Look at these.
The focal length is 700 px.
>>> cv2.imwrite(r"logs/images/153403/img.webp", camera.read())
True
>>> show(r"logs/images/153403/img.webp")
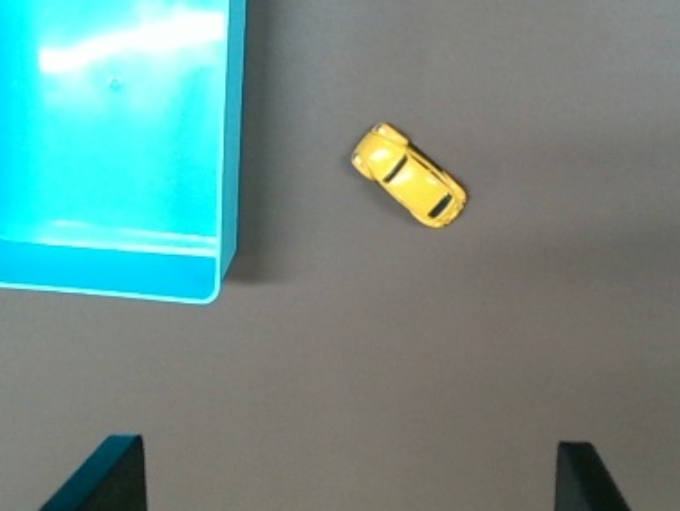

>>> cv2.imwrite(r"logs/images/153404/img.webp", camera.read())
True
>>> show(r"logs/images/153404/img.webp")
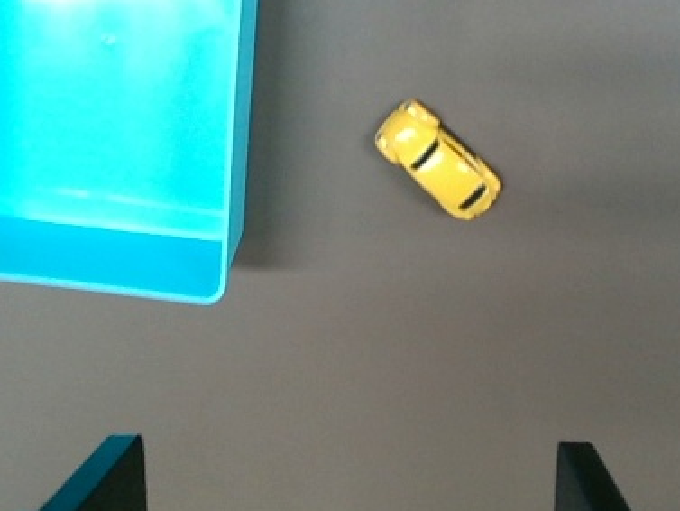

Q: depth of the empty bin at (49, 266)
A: approx. 19.8 inches
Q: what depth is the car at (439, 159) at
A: approx. 20.7 inches
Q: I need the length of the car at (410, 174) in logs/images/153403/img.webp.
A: approx. 4.1 inches
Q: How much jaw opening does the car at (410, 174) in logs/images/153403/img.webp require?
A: approx. 1.7 inches
